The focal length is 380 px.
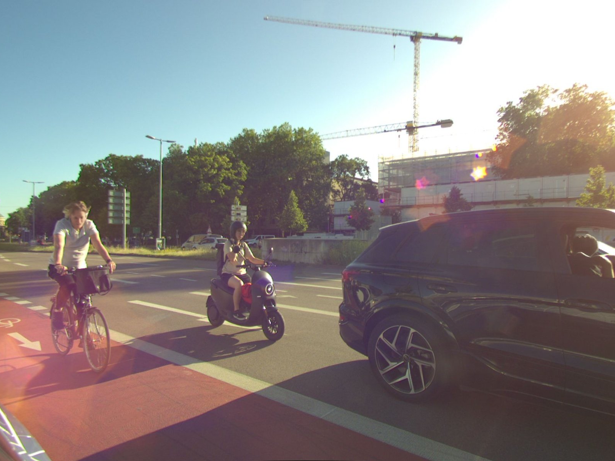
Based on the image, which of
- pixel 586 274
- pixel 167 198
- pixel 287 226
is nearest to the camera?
pixel 586 274

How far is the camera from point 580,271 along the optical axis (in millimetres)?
2628

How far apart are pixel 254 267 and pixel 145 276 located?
33.5 ft

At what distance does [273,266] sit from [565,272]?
3827mm

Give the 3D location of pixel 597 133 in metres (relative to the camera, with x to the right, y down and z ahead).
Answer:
(34.60, -11.24, 45.64)

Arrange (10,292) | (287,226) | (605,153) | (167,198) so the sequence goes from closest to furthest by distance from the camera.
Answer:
1. (10,292)
2. (287,226)
3. (605,153)
4. (167,198)

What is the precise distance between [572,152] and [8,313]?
2367 inches

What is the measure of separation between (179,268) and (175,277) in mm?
3920

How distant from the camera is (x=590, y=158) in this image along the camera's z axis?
4777 cm

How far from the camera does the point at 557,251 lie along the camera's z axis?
2.69 m

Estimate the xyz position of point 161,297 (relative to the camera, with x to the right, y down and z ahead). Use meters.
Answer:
(-3.62, 1.59, 9.47)

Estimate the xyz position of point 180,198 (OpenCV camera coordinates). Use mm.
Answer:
(-19643, -4782, 58934)

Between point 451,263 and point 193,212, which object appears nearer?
point 451,263

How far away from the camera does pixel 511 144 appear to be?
2077 inches

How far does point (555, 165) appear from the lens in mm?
48146

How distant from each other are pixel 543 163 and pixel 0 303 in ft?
192

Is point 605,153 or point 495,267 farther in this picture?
point 605,153

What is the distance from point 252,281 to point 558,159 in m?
54.8

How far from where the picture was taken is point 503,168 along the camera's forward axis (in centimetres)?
5954

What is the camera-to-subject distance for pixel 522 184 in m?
44.6

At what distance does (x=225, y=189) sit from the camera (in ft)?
201

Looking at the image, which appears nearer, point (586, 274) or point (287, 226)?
point (586, 274)

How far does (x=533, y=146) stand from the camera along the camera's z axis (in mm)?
54046
